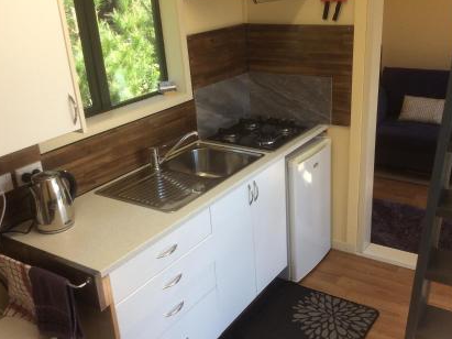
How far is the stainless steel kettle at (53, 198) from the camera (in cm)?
186.6
